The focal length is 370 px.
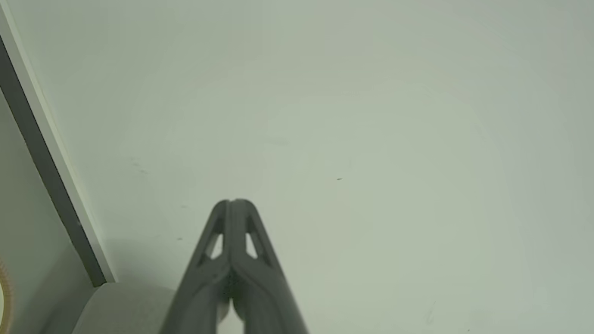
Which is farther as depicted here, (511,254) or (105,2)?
(511,254)

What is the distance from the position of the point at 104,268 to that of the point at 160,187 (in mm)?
265

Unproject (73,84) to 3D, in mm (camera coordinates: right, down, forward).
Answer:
(-365, -140, 563)

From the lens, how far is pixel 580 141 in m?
0.662

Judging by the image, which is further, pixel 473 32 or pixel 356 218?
pixel 356 218

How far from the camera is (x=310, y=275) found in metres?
0.818

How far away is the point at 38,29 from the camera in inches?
20.36

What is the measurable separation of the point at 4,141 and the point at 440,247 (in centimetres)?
84.8

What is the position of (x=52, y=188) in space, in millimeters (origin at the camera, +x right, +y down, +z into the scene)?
(-477, 39, 649)

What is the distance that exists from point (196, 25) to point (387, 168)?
0.413 metres

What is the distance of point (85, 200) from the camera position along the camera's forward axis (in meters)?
0.666

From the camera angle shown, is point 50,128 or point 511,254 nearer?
point 50,128

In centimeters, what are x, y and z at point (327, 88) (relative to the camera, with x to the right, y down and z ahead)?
(4.8, -12.8, 63.1)

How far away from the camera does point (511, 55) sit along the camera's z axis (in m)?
0.610

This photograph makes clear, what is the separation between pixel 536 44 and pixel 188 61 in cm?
51.9

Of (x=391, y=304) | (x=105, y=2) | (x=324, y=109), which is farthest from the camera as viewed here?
(x=391, y=304)

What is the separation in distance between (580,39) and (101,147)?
0.763 meters

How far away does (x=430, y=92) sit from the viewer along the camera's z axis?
0.647 metres

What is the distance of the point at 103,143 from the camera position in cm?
61.7

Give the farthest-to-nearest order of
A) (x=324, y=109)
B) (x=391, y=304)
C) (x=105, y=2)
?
(x=391, y=304)
(x=324, y=109)
(x=105, y=2)

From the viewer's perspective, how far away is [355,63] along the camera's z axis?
618 millimetres

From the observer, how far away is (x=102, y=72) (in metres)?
0.562

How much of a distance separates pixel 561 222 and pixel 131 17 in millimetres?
811
